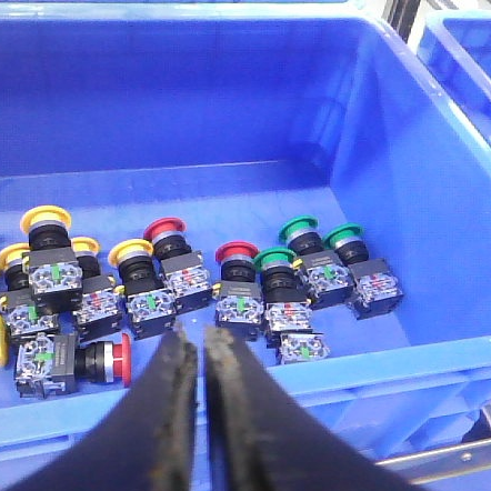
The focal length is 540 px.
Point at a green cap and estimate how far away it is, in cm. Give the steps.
Pixel: (272, 254)
Edges: (255, 262), (292, 252)
Apparent span = sqrt((292 - 255)^2 + (262 - 252)^2) = 38 px
Real span: about 3.2 cm
Distance = focal length * real span / apparent span = 540 * 3.2 / 38 = 45.5 cm
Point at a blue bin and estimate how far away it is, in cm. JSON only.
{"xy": [236, 119], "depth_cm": 51.7}
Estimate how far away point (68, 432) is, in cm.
21.6
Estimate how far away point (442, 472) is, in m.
0.365
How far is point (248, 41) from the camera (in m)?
0.455
